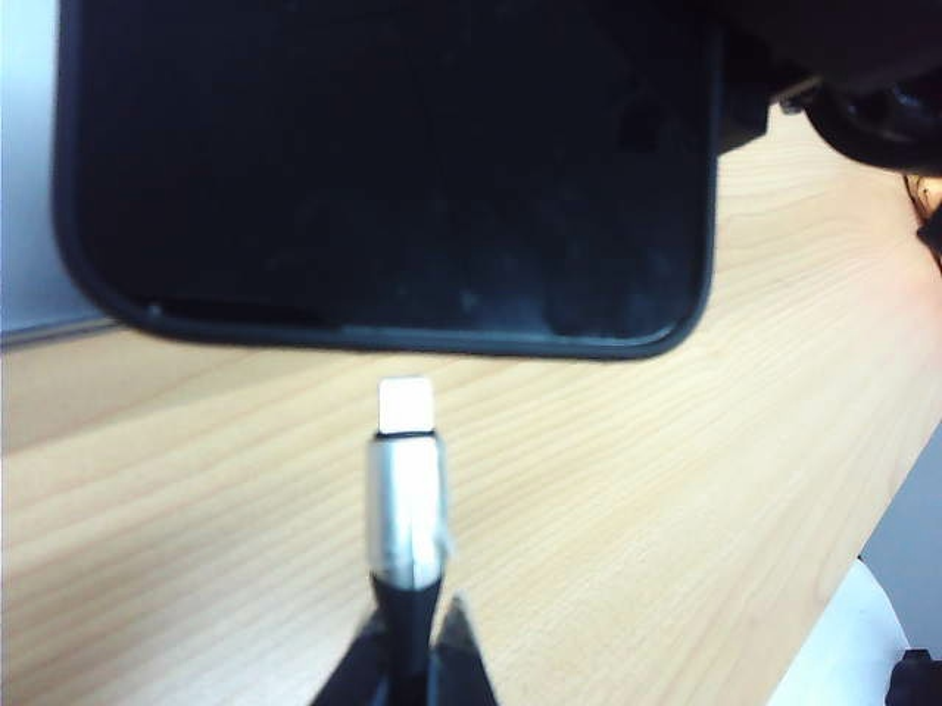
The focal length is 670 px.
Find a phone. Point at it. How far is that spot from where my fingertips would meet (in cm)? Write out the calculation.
Where the fingertips would meet: pixel (418, 622), depth ≈ 9.5 cm
Phone: pixel (383, 162), depth ≈ 7.5 cm
Ahead = object depth - fingertip depth = 7.5 - 9.5 = -2.0 cm
Right of the fingertips ≈ -0.2 cm
Down from the fingertips ≈ -5.9 cm
Distance = sqrt(ahead^2 + right^2 + down^2) = sqrt((-2.0)^2 + (-0.2)^2 + (-5.9)^2) = 6.2 cm
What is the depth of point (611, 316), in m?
0.09
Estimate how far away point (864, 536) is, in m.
0.38
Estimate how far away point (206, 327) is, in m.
0.07
